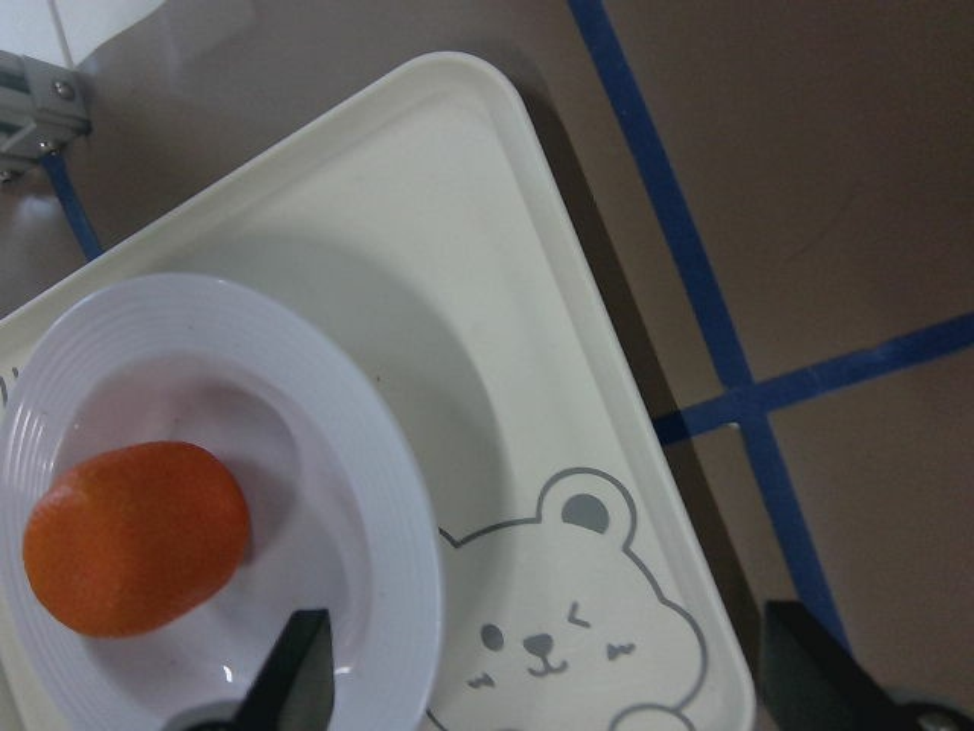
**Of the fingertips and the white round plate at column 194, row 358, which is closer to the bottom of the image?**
the fingertips

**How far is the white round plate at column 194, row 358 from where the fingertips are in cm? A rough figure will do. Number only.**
18

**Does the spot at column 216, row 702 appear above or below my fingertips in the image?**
below

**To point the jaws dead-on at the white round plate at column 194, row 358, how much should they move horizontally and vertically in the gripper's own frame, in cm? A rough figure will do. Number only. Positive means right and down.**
(-13, -5)

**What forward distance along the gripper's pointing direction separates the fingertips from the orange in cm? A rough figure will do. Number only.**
9

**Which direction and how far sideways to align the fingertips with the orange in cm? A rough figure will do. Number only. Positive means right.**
-14

